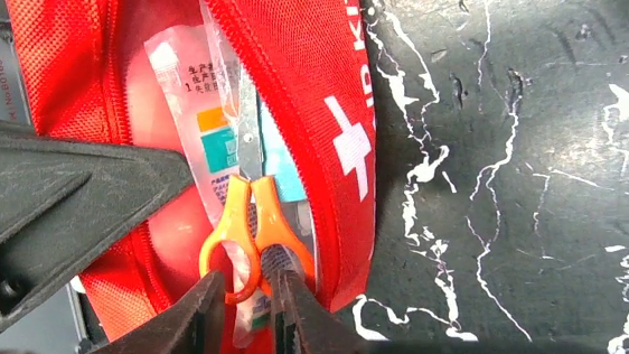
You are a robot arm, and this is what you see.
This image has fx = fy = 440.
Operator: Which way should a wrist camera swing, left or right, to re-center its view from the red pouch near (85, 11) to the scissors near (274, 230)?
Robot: Right
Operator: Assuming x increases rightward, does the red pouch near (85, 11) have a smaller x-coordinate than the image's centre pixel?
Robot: Yes
